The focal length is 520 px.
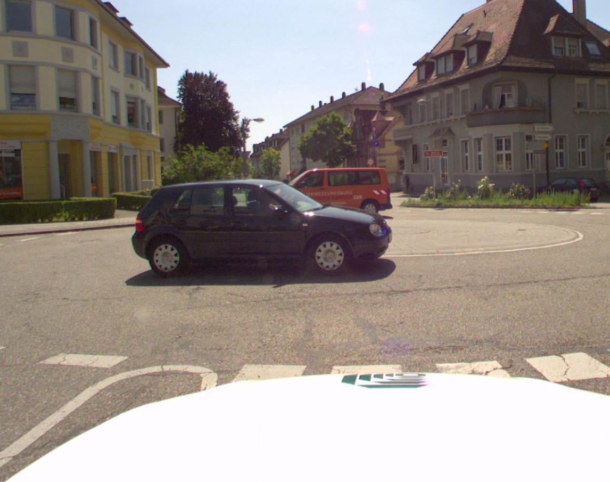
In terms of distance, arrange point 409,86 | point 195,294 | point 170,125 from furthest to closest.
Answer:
point 170,125 > point 409,86 > point 195,294

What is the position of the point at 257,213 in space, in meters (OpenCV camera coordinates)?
(-0.73, -0.49, 8.85)

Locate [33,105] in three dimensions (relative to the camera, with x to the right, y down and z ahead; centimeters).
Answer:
(-1536, -791, 3159)

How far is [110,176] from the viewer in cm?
3396

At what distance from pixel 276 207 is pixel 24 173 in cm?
2239

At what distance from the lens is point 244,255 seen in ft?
26.6

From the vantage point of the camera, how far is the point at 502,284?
263 inches

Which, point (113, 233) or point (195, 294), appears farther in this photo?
point (113, 233)

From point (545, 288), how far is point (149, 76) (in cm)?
4132

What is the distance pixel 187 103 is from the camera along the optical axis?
5543 cm

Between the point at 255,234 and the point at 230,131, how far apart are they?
51056 millimetres

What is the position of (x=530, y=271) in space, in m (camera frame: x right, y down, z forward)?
(3.36, 0.45, 7.31)

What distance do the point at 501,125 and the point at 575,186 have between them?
5.85m

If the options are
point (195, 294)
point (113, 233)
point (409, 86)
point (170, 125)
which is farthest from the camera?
point (170, 125)

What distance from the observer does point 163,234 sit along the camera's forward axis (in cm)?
829

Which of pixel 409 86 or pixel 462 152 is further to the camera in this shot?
pixel 409 86

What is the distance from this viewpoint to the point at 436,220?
17946mm

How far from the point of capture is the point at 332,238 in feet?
25.2

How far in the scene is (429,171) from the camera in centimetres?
4002

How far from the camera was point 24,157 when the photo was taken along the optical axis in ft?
85.9

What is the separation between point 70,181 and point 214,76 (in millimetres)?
33722

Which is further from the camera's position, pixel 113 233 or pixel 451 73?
pixel 451 73

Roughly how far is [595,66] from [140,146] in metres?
32.4
